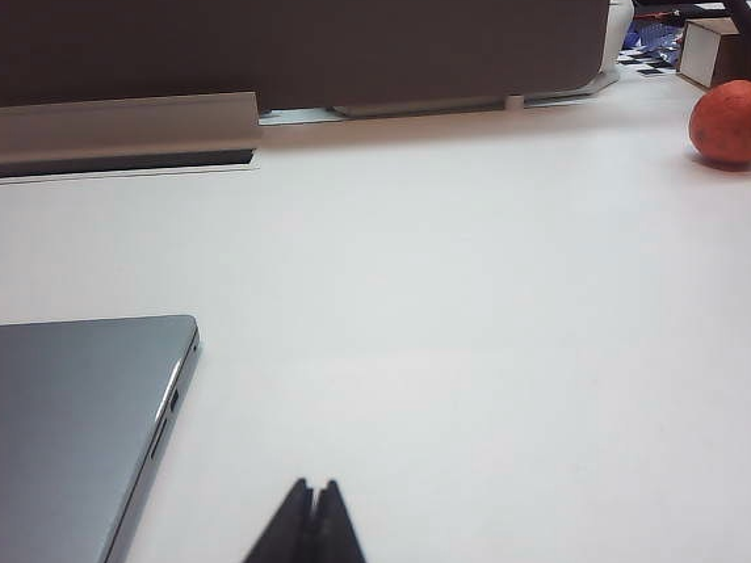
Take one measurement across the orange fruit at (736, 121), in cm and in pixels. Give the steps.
Actual size ≈ 7.2 cm
Endpoints: (723, 161), (750, 82)
Size in pixels = sqrt((750 - 723)^2 + (161 - 82)^2) = 83 px
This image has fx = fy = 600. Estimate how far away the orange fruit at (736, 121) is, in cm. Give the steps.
Distance = focal length * actual size / size in pixels = 600 * 7.2 / 83 = 52.0 cm
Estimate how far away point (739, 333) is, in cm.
35.5
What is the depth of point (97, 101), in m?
0.70
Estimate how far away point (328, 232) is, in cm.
50.0
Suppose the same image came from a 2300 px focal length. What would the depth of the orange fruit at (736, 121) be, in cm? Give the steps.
Distance = focal length * actual size / size in pixels = 2300 * 7.2 / 83 = 199.5 cm
